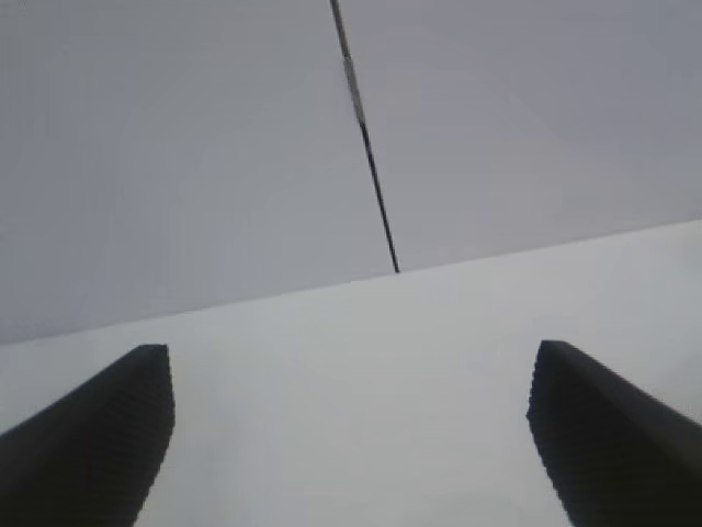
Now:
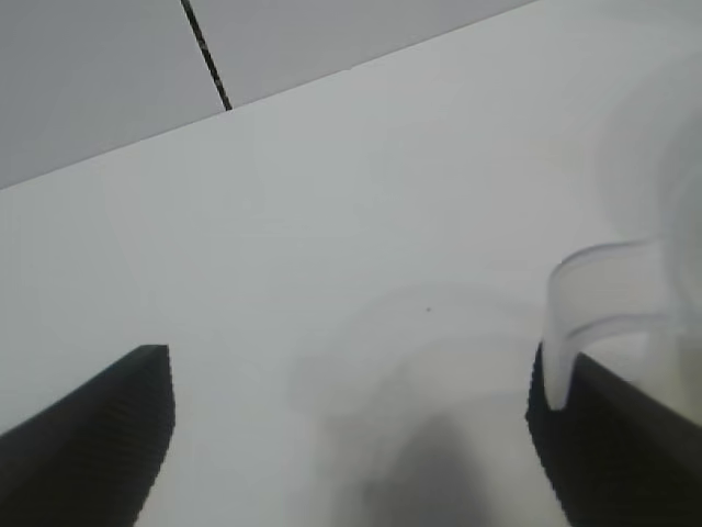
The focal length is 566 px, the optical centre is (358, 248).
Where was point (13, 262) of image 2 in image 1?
[262, 378]
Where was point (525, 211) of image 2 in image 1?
hidden
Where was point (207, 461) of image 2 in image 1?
out of view
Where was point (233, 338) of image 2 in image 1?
[392, 482]
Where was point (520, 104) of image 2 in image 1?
[610, 344]
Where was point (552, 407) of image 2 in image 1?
on the gripper
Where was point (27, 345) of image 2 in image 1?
[273, 446]
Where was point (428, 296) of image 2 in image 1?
[514, 491]
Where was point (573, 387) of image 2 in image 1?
on the gripper
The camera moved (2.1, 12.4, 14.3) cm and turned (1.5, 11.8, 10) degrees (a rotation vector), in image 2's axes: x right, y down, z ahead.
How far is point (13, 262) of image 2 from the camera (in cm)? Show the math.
Same point in image 1: (262, 378)
Lens distortion: small
Corrected for the turn = (262, 378) rotated by (-1.5, -11.8, -10) degrees = (163, 427)
Parallax in y = 427 − 262 = 165 px
Pixels from centre = 427 − 248 = 179 px
Depth = (focal length × move down − pixels from centre × move ahead) ÷ parallax = (566 × 12.4 − 179 × 14.3) ÷ 165 = (7018.4 − 2559.7) ÷ 165 = 4458.7 ÷ 165 = 27.0 cm
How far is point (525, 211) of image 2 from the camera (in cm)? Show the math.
Same point in image 1: hidden, so can't triangulate
Estimated depth ≈ 22.4 cm
